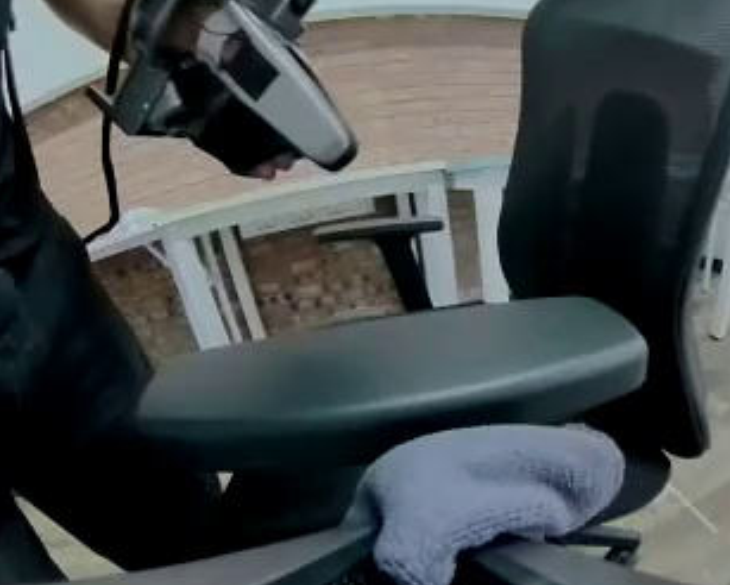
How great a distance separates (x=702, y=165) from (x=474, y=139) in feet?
4.743

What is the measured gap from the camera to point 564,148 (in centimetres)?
44.5

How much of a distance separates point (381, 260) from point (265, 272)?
1.703 feet

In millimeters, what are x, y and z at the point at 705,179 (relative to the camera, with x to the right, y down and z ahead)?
(274, -107, 221)

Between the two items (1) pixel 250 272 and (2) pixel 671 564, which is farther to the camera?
(1) pixel 250 272

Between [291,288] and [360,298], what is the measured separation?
0.315 m

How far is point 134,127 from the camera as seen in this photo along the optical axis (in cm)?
20.5

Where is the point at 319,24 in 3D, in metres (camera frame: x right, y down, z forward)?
(-0.204, -1.079, 1.333)

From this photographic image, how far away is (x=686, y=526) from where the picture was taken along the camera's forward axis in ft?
1.581

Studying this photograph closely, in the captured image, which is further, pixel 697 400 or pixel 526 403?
pixel 697 400

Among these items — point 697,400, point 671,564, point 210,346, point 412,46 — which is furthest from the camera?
point 412,46

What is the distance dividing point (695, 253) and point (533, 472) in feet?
0.941

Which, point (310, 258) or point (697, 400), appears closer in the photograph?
point (697, 400)

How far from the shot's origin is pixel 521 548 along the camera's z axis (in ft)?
0.231

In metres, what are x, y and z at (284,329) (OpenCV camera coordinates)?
(-0.379, 0.166, 1.676)

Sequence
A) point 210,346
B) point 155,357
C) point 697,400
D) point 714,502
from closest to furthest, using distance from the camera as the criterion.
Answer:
point 697,400, point 714,502, point 210,346, point 155,357

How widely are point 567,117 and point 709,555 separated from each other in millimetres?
867

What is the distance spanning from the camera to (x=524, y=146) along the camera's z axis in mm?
555

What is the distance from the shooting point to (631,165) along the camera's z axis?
0.316 metres

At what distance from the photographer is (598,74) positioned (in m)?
0.373

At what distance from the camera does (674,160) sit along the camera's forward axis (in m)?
0.256

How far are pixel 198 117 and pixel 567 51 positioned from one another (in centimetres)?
50.8

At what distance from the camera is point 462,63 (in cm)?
143.4
